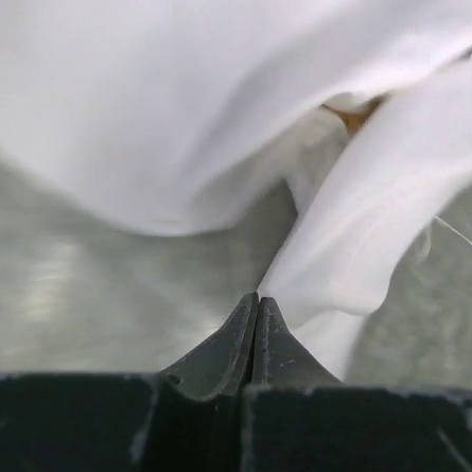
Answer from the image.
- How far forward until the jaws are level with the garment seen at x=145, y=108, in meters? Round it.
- I'd say 0.11 meters.
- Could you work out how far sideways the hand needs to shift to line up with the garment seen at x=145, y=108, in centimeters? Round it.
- About 6 centimeters left.
